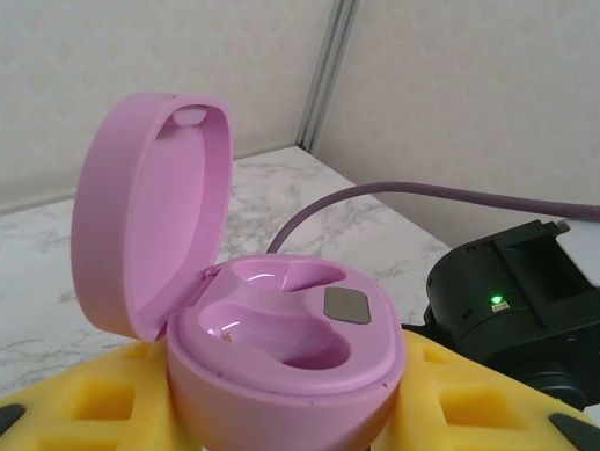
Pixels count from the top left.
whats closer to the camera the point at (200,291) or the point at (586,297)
point at (200,291)
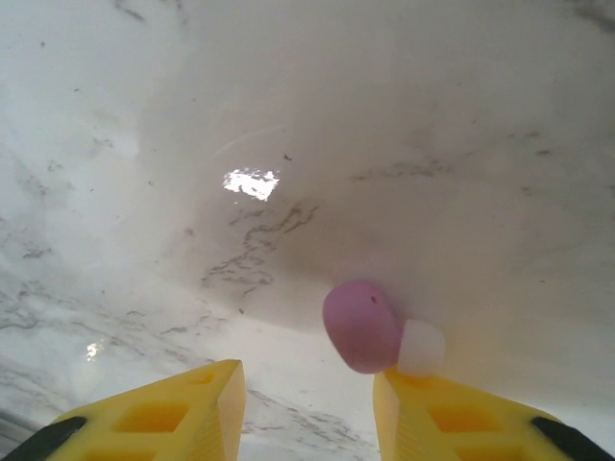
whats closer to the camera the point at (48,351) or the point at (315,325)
point at (315,325)
